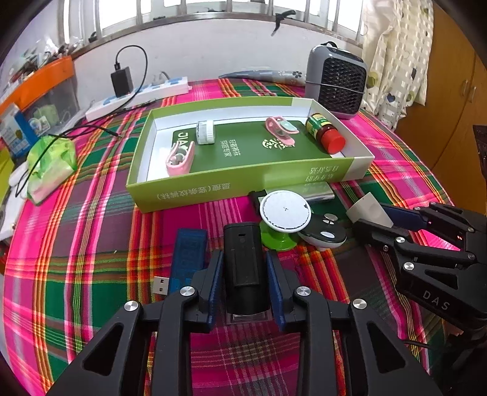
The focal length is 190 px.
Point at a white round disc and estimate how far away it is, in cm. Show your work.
Position in the image: (285, 210)
Endpoints: (260, 205), (310, 217)
Size in pixels = √((310 - 260)² + (217 - 205)²) = 51 px
True size ≈ 3.4 cm
Distance = focal length × true size / size in pixels = 190 × 3.4 / 51 = 12.7 cm
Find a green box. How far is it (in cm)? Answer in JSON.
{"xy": [156, 194], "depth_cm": 13.4}
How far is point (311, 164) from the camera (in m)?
0.148
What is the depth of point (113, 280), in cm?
11.0
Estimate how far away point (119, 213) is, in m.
0.148
